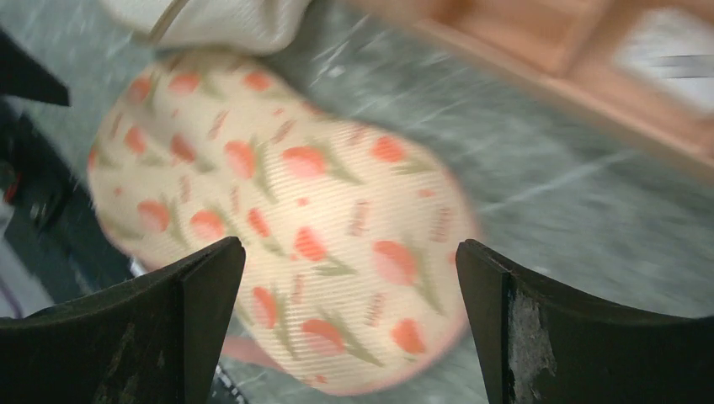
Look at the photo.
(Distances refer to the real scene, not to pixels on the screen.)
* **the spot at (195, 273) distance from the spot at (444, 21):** 19.3 centimetres
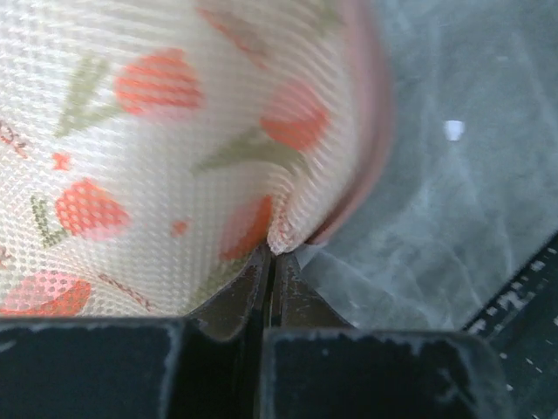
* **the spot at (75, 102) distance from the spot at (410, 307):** 16.3 centimetres
